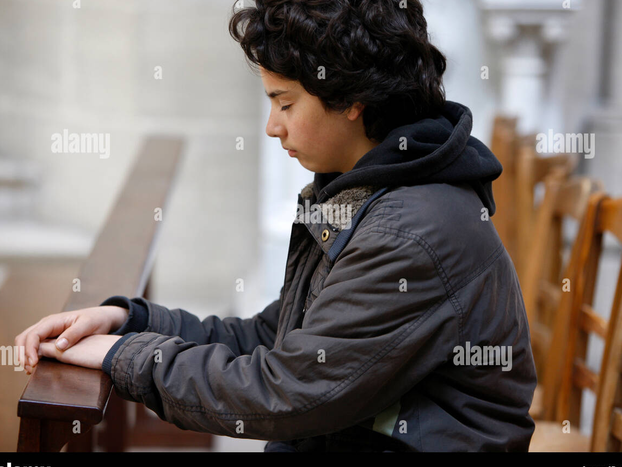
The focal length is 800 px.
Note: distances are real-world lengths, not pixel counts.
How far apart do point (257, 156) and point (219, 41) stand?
58 centimetres

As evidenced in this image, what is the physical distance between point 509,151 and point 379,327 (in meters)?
2.69

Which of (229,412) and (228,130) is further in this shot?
(228,130)

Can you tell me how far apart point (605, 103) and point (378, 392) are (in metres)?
3.90

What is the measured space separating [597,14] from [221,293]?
2665mm

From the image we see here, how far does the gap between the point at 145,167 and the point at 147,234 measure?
628mm

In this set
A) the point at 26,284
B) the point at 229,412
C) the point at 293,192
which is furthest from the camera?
the point at 293,192

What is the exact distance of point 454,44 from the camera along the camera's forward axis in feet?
17.2

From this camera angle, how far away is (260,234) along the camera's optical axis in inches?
154

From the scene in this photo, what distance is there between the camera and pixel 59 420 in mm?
960

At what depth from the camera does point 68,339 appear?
1.11 meters

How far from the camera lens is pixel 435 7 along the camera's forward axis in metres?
5.08

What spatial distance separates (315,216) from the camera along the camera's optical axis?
1209 mm

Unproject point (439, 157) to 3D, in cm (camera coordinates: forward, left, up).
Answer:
(112, -18, 11)

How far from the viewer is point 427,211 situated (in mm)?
1074

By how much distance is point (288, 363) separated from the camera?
3.44 feet

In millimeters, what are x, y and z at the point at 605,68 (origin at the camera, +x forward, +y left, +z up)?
(4586, -1700, 949)

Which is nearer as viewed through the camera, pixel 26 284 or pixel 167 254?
pixel 26 284

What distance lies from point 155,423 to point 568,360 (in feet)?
4.20

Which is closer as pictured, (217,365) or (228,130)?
(217,365)

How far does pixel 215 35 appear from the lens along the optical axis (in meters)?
3.85

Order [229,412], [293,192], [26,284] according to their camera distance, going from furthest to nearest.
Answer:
[293,192] > [26,284] > [229,412]

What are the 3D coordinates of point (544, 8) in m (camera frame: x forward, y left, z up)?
(4.47, -1.31, 1.26)
